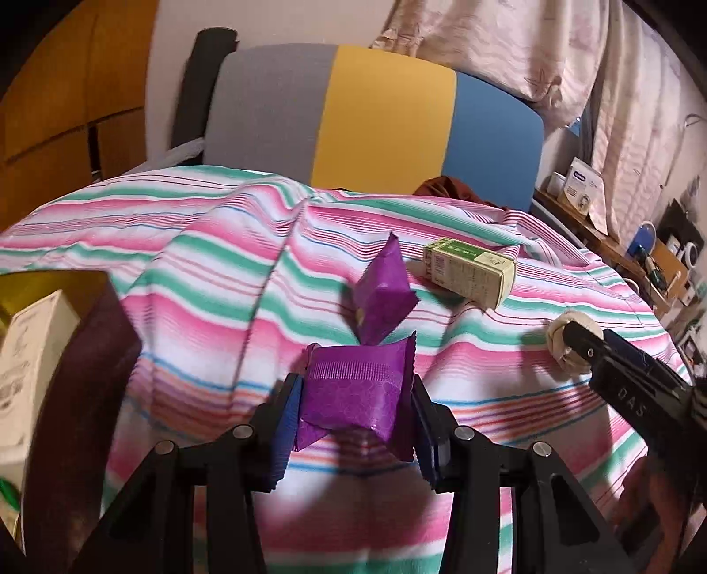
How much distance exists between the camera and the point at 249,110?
1.996ft

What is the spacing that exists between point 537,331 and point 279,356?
0.733 ft

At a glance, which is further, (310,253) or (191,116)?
(191,116)

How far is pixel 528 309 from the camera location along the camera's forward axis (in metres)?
0.23

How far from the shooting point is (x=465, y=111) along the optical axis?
0.61 metres

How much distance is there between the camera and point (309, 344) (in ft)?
0.49

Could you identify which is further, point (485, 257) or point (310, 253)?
point (310, 253)

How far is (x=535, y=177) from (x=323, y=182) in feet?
2.40

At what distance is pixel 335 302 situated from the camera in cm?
18.6

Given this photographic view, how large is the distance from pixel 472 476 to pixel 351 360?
63 mm

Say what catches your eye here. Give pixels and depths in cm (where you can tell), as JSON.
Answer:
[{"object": "dark lid", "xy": [84, 398]}, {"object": "purple foil packet", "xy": [354, 398], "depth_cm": 9.2}, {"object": "gold tin", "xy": [27, 283]}, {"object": "small green-and-cream box", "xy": [469, 272], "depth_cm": 18.2}, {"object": "cream carton", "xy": [27, 353]}]

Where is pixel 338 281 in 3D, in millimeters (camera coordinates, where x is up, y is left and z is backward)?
(21, 10, -204)

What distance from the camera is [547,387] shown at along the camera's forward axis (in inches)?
6.34

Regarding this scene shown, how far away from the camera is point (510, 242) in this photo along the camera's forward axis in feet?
0.89

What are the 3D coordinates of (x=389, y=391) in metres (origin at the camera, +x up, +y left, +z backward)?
(-0.030, -0.014, -0.095)

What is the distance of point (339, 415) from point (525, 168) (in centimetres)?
99.0

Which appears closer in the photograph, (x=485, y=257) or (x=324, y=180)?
(x=485, y=257)

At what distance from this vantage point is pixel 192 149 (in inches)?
23.94
